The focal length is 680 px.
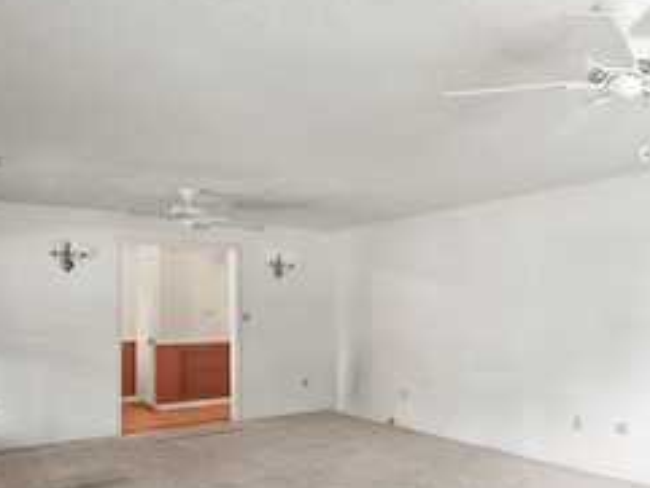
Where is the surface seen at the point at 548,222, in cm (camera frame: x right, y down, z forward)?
(197, -18, 565)

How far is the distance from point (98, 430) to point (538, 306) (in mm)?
4631

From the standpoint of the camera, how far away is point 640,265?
188 inches

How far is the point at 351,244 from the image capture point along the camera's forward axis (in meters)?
8.49

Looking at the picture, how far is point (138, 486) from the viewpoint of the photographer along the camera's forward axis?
5.23 m

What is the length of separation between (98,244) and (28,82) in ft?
13.4

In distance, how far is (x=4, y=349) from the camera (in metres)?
6.97

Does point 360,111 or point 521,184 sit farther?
point 521,184

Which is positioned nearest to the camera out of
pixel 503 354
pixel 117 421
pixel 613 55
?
pixel 613 55

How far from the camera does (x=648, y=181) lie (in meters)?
4.77

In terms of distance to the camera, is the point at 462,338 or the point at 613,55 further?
the point at 462,338

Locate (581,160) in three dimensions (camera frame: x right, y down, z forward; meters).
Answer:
(1.82, -0.58, 4.57)

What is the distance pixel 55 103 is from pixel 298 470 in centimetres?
321

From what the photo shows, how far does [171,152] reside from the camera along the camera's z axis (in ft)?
15.8

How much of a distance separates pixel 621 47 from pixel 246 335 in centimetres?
653

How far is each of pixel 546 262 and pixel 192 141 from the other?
303 cm

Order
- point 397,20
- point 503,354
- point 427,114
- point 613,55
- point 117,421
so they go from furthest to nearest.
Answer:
point 117,421 > point 503,354 > point 427,114 > point 397,20 > point 613,55

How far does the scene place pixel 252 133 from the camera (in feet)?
14.0

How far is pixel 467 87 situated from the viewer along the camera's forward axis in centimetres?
324

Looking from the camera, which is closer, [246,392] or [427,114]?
[427,114]

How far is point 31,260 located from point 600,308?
17.5 ft

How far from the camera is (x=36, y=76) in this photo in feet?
11.5

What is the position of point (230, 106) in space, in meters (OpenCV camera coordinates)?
(-0.43, -0.69, 3.77)
